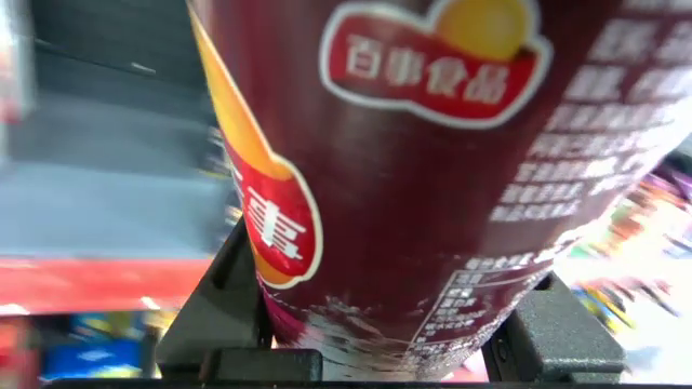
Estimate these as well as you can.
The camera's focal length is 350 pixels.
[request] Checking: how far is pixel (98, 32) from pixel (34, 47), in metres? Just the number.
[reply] 0.070
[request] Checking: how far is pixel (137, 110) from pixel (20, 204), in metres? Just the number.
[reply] 0.224
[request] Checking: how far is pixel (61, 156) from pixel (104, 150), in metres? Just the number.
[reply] 0.041
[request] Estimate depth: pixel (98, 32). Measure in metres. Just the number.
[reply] 0.426
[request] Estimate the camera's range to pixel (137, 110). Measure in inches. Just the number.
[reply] 19.1
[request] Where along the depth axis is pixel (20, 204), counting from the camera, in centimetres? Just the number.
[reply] 29.9
